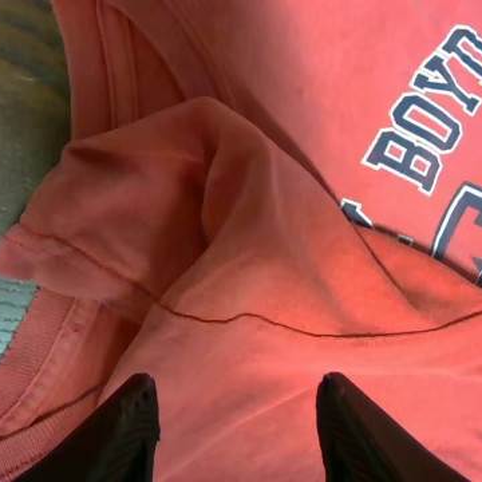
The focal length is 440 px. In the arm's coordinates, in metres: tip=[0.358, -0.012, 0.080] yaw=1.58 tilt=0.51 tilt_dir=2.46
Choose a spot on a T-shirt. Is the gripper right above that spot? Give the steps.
T-shirt: at (222, 289)
Going straight down, the gripper lands at: (177, 325)
Offset right in the picture ≈ 0.016 m
Offset up in the picture ≈ 0.013 m
Picture right, in the arm's axes = (cos(yaw), sin(yaw)) = (cos(1.58), sin(1.58)) = (-0.009, 1.000)
Picture up, in the arm's axes = (-sin(yaw), cos(yaw)) = (-1.000, -0.009)
Move = offset right × picture right + offset up × picture up = 0.016 × (-0.009, 1.000) + 0.013 × (-1.000, -0.009) = (-0.013, 0.016) m
New position = tip + move = (0.358, -0.012) + (-0.013, 0.016) = (0.345, 0.004) m
Length of the move = √((-0.013)² + 0.016²) = 0.021 m
Lined up (within 0.02 m)? 0.021 ≥ 0.02, so no
